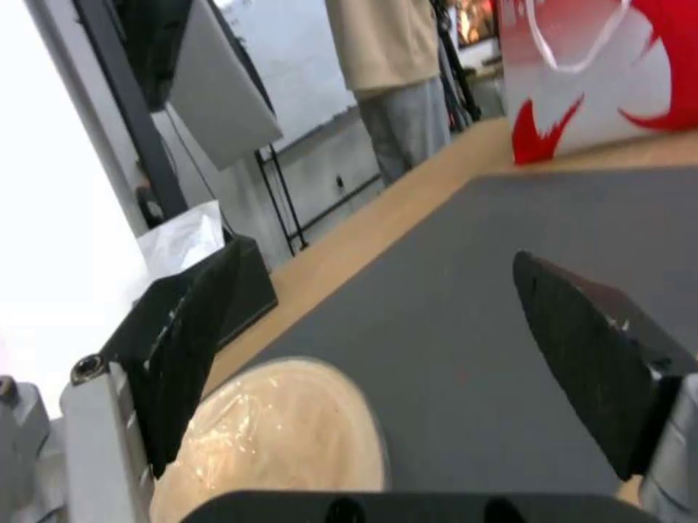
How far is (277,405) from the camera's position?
0.981ft

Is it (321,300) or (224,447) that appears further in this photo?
(321,300)

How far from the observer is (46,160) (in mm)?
555

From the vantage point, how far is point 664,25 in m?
0.413

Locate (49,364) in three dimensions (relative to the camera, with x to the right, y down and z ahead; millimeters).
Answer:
(-516, 133, 596)

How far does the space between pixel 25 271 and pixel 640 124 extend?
3.064ft

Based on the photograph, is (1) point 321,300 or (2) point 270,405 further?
(1) point 321,300

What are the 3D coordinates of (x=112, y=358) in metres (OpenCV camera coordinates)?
(-0.053, 0.016, 0.077)

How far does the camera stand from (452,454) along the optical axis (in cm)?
26.4

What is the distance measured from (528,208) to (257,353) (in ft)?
1.333

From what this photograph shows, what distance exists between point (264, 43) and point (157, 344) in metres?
2.893

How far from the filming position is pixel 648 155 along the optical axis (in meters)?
0.460

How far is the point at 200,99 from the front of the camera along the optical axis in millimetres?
1708

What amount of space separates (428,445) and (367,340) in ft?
0.492

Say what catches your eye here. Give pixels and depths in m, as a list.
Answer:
- beige shallow bowl (273, 439): 0.293 m

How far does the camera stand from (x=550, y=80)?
51.2 centimetres

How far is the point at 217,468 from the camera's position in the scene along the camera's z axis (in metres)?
0.289

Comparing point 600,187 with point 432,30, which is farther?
point 432,30
